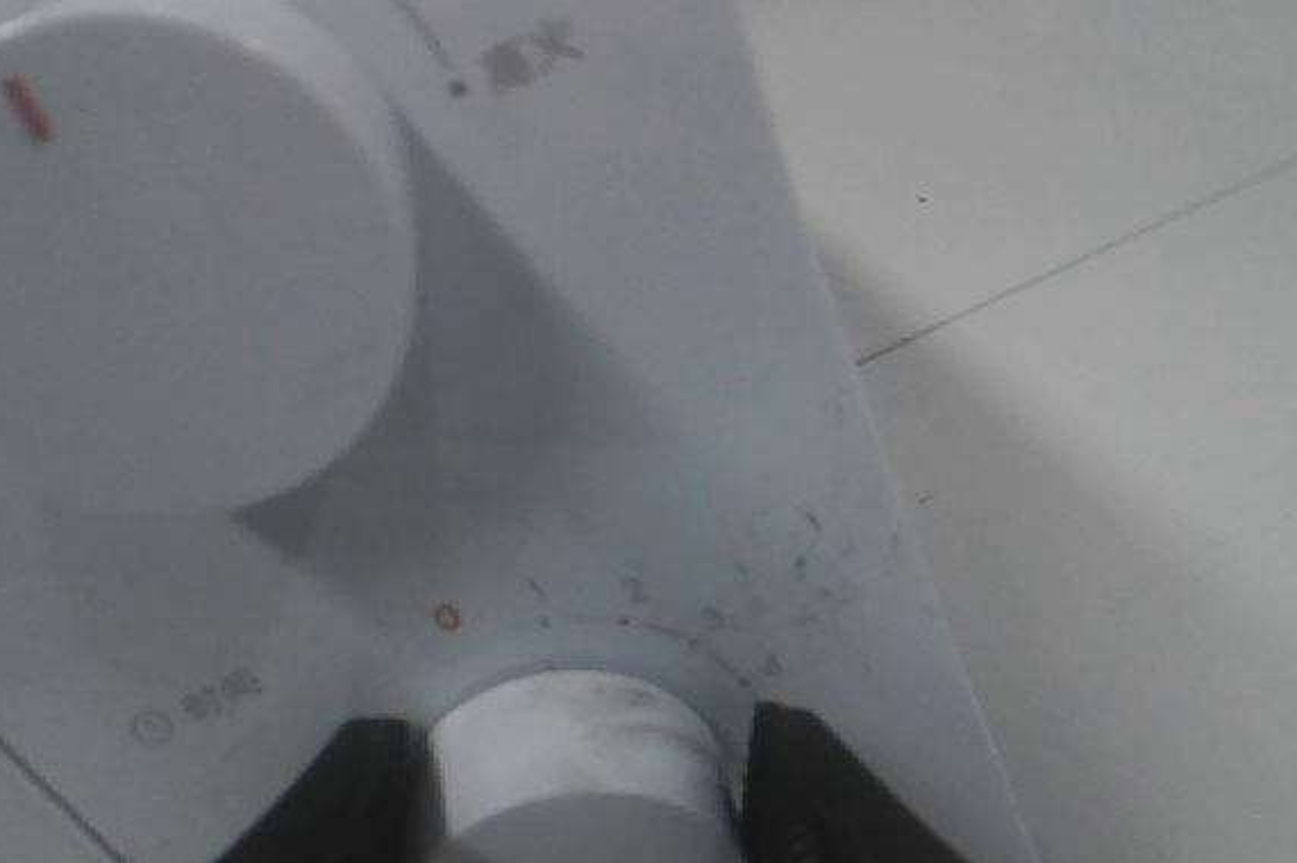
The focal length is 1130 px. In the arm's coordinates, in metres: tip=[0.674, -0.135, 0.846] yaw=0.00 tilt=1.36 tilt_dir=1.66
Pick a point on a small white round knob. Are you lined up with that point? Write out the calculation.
Small white round knob: pixel (571, 852)
Going straight down, the gripper lands at: (571, 795)
Gap right in the picture ≈ 0.002 m
Gap up in the picture ≈ -0.011 m
Picture right, in the arm's axes = (cos(yaw), sin(yaw)) = (cos(0.00), sin(0.00)) = (1.000, 0.000)
Picture up, in the arm's axes = (-sin(yaw), cos(yaw)) = (0.000, 1.000)
Move = gap right × picture right + gap up × picture up = 0.002 × (1.000, 0.000) + (-0.011) × (0.000, 1.000) = (0.002, -0.011) m
New position = tip + move = (0.674, -0.135) + (0.002, -0.011) = (0.676, -0.146) m
Length of the move = √(0.002² + (-0.011)²) = 0.011 m
Lined up (within 0.02 m)? 0.011 < 0.02, so yes
